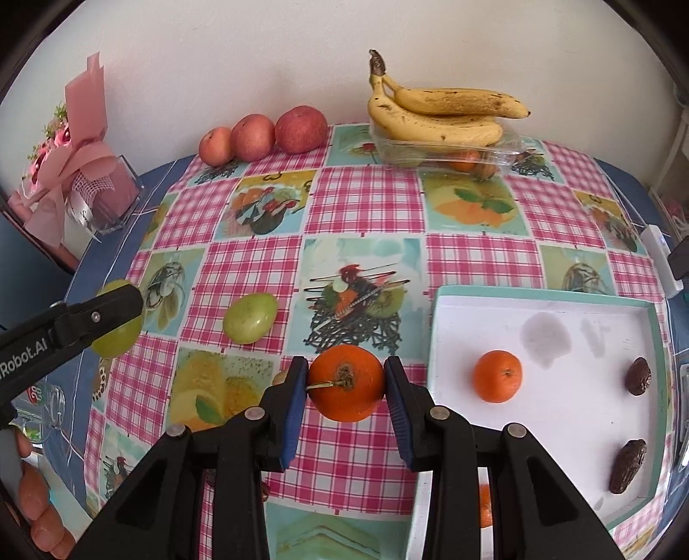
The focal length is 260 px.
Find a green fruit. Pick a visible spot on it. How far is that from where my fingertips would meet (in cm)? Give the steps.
Where the fingertips would meet: pixel (345, 368), depth ≈ 12.9 cm
Green fruit: pixel (249, 318), depth ≈ 20.2 cm
Ahead = object depth - fingertip depth = 20.2 - 12.9 = 7.3 cm
Right of the fingertips ≈ -7.6 cm
Down from the fingertips ≈ -1.9 cm
Total distance = sqrt(ahead^2 + right^2 + down^2) = sqrt(7.3^2 + (-7.6)^2 + (-1.9)^2) = 10.7 cm
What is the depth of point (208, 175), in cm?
36.8
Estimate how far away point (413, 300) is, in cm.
22.2
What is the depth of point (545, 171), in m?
0.275
